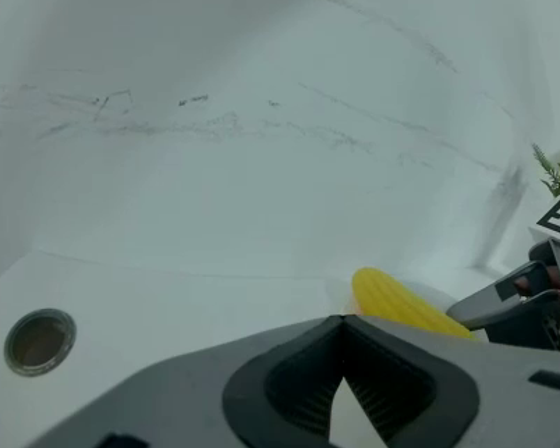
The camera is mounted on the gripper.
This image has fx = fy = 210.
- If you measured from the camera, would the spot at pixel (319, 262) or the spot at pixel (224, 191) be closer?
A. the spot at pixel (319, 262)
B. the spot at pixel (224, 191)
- B
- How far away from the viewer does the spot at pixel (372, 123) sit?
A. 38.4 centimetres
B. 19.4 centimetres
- B
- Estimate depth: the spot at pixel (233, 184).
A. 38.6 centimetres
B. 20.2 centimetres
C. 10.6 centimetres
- B
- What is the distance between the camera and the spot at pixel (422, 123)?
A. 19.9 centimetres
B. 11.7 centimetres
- A
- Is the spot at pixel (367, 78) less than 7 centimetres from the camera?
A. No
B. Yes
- A
